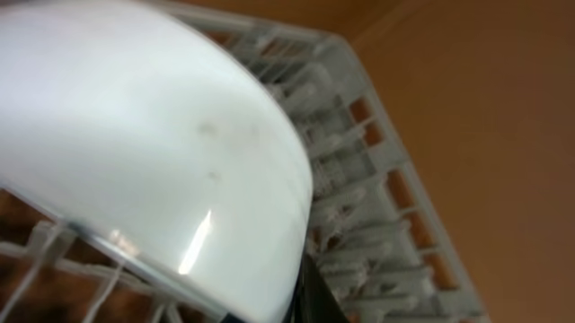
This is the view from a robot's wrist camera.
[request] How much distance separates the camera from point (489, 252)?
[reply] The depth is 0.402 meters.
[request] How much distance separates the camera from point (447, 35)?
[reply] The depth is 0.417 meters.
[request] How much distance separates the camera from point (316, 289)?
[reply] The depth is 0.068 meters.
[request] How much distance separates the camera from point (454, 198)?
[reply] The depth is 0.430 meters.
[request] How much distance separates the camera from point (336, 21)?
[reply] The depth is 0.459 meters.
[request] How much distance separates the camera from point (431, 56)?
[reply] The depth is 0.436 meters.
